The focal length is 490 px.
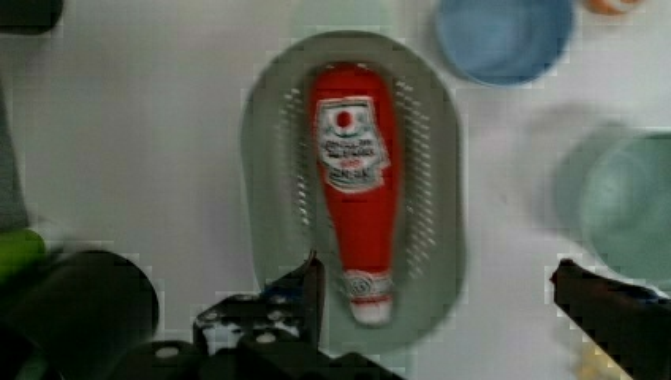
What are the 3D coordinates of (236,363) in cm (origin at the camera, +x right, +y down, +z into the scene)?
(-2.2, 3.7, 10.0)

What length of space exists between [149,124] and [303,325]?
363mm

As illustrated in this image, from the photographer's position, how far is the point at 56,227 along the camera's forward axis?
0.421m

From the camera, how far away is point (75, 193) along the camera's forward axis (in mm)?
423

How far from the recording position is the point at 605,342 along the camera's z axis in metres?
0.138

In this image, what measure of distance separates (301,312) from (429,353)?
33.0 centimetres

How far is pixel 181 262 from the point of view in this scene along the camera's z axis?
0.424 meters

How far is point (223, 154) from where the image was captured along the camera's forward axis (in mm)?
432

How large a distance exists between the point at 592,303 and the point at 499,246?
0.953 ft

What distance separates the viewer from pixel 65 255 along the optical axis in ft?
1.376

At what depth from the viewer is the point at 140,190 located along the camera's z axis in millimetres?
427

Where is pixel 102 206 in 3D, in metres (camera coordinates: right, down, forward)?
(-0.208, 0.019, 0.424)

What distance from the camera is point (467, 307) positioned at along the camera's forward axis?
421 millimetres

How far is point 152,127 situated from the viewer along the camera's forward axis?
42.7 centimetres

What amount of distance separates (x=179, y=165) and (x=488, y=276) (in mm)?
286

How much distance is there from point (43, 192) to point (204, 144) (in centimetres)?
14.2

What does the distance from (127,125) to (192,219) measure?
0.098 m

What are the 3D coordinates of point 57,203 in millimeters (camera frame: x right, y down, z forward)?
(-245, 16, 421)
